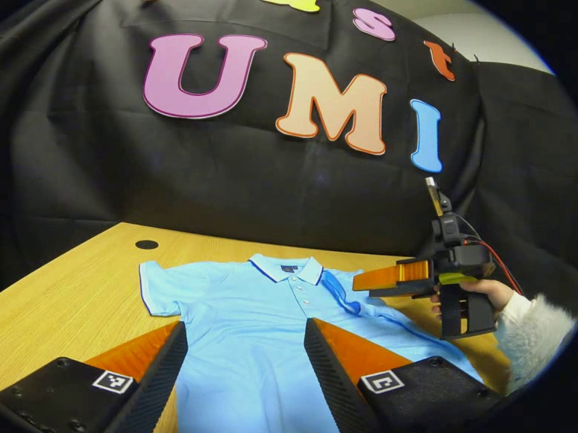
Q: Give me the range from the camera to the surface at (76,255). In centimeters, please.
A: 30.8
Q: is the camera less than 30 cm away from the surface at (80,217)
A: No
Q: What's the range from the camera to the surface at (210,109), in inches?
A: 19.9
